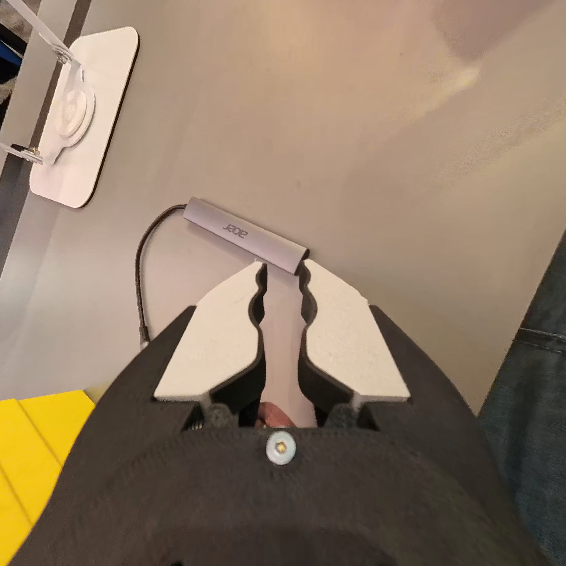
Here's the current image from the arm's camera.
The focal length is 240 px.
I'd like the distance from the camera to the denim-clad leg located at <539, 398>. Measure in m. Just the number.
0.142
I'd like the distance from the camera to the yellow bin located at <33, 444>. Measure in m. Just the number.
0.177
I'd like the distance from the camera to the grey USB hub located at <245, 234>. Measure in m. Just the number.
0.181
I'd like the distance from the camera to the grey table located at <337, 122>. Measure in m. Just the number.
0.170
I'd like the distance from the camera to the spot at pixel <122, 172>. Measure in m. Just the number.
0.267
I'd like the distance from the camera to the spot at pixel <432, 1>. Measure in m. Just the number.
0.152
